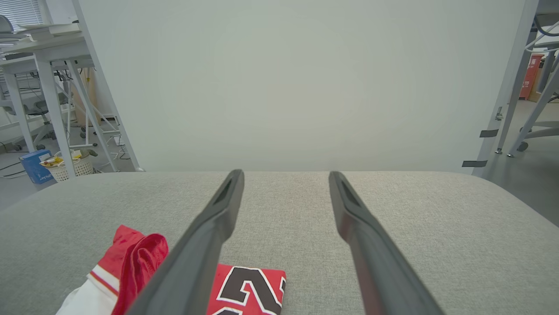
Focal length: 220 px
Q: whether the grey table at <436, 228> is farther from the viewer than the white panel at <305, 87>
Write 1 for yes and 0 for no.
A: 0
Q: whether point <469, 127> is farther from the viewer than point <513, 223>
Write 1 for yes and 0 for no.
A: 1
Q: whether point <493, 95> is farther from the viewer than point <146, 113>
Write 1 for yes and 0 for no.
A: 0
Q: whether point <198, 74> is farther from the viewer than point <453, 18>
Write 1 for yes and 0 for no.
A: 1
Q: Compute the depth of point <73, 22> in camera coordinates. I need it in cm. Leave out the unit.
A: 71.5
